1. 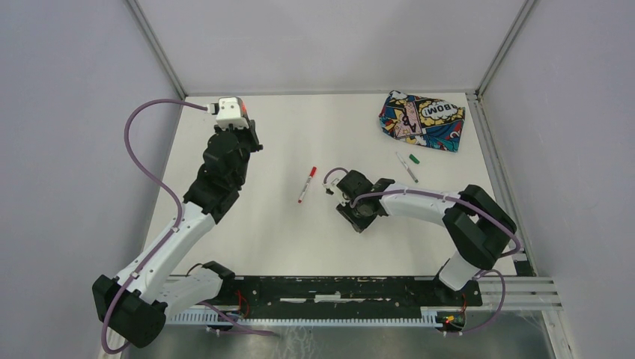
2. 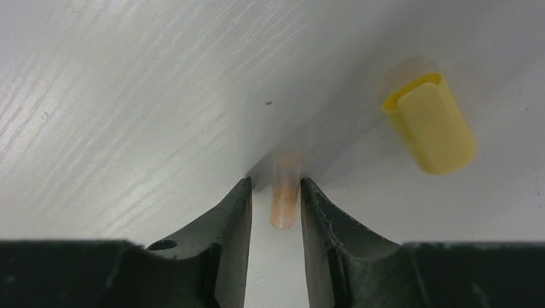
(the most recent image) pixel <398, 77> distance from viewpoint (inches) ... 5
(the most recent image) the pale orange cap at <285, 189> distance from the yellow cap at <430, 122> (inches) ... 3
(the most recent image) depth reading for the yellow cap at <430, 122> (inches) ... 4
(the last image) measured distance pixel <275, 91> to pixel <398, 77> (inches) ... 2
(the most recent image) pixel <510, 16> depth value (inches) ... 4
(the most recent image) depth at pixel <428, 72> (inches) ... 5
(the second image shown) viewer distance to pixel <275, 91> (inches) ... 5
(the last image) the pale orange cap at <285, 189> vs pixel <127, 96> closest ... pixel <127, 96>
